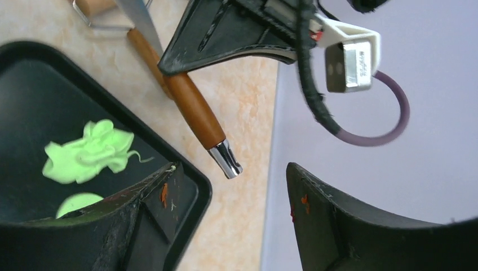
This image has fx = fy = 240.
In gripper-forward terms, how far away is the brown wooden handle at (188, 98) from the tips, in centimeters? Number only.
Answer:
8.1
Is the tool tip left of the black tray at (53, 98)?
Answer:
no
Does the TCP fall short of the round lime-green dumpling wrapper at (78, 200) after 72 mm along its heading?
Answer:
no
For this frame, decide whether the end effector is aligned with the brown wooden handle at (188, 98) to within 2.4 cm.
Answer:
no
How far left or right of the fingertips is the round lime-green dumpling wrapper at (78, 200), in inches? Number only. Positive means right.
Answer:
-7.7
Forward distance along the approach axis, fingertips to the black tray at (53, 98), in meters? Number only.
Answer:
0.139
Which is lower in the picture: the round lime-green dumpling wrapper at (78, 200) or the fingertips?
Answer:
the round lime-green dumpling wrapper at (78, 200)
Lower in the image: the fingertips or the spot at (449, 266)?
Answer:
the spot at (449, 266)
